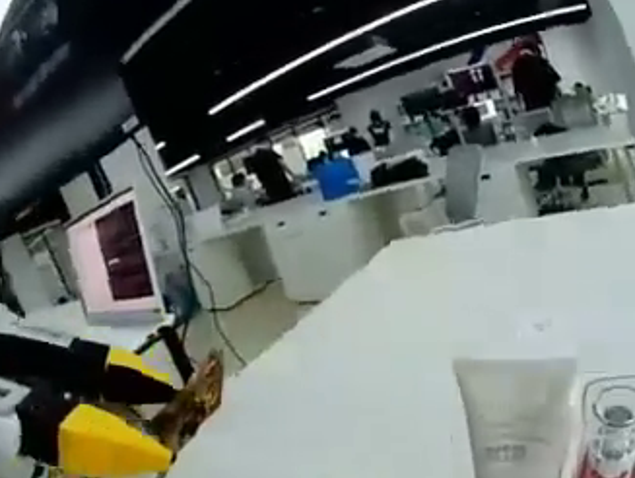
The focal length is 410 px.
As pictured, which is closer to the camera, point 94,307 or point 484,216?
point 94,307

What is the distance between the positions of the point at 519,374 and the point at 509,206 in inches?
89.67

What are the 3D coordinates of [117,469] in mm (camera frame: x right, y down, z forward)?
(-78, 94, 134)

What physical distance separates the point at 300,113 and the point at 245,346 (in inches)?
153.15

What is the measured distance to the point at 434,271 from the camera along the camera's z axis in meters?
0.87

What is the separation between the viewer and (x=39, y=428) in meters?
0.12

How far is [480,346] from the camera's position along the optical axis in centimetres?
52.2

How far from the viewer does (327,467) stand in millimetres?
384

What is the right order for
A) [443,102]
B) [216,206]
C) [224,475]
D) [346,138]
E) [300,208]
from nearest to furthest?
[224,475]
[300,208]
[216,206]
[443,102]
[346,138]

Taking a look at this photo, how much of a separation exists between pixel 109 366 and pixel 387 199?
114.10 inches

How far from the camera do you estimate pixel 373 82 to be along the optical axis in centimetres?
559.1

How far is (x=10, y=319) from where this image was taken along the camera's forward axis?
184mm

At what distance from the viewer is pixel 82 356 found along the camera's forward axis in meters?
0.19

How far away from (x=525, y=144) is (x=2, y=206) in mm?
3048

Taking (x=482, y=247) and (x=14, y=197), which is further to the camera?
(x=482, y=247)

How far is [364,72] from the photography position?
18.322 ft

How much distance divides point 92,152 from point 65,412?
1.796ft

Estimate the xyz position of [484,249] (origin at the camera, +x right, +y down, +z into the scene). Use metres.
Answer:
(0.388, 0.009, 0.893)

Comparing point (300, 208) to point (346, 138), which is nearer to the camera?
point (300, 208)

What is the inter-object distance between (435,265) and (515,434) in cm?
77.1

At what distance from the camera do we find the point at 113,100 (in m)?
0.52

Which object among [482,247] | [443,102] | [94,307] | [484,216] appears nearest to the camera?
[94,307]

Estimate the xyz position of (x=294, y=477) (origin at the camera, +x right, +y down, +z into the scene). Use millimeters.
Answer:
(-13, 247, 381)
